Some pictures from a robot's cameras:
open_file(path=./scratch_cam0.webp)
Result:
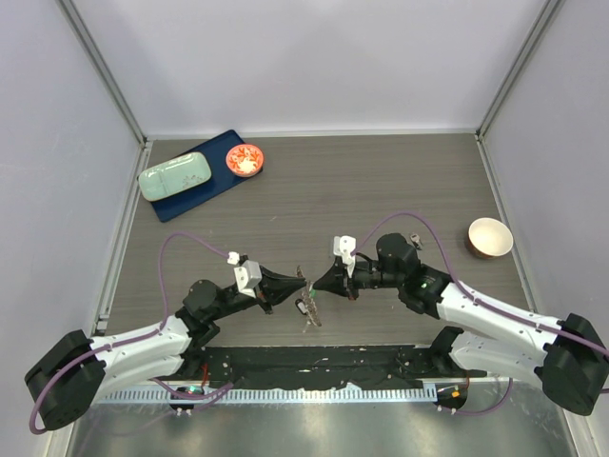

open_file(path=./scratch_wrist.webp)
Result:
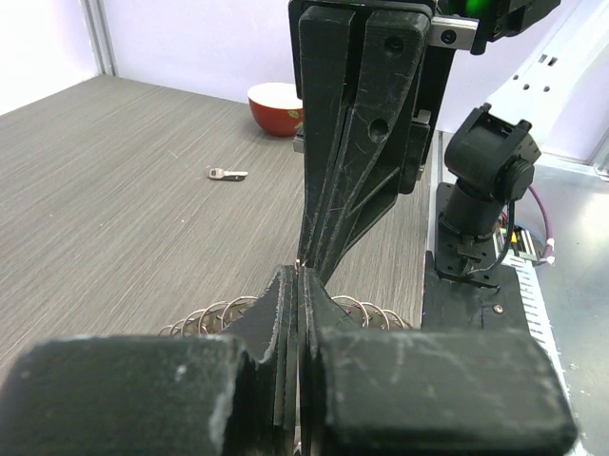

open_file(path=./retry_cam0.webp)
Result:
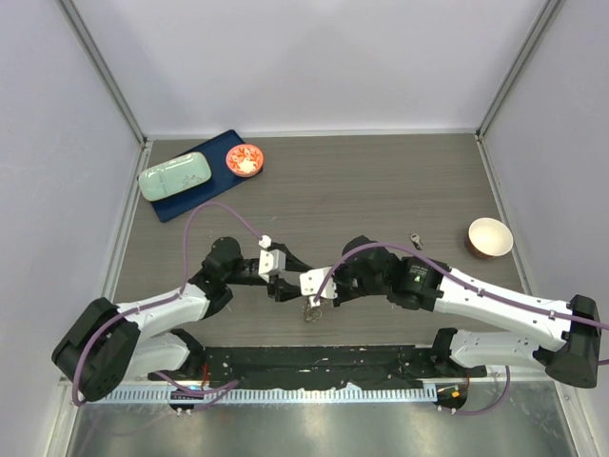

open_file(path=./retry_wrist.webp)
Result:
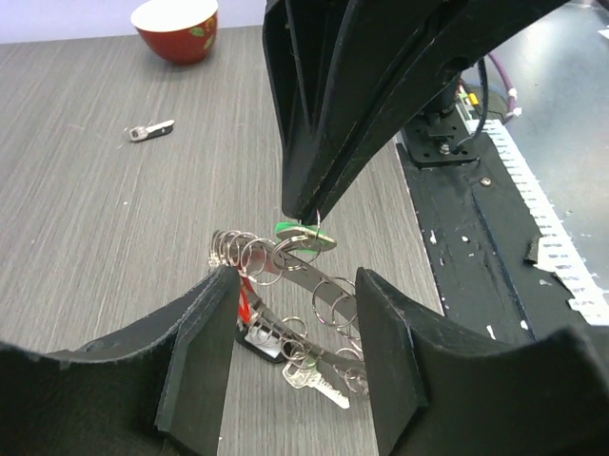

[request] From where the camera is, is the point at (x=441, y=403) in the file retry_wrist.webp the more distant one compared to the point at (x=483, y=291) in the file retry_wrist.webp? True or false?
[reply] false
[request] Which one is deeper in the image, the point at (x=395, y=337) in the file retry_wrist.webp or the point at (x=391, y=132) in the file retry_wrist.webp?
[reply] The point at (x=391, y=132) in the file retry_wrist.webp, it's more distant.
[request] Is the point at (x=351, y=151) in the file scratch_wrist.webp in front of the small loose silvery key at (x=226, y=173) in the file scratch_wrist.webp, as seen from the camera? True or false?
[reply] true
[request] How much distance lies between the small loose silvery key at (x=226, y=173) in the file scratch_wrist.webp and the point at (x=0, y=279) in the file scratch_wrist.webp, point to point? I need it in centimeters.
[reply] Roughly 28.2 cm in a straight line.
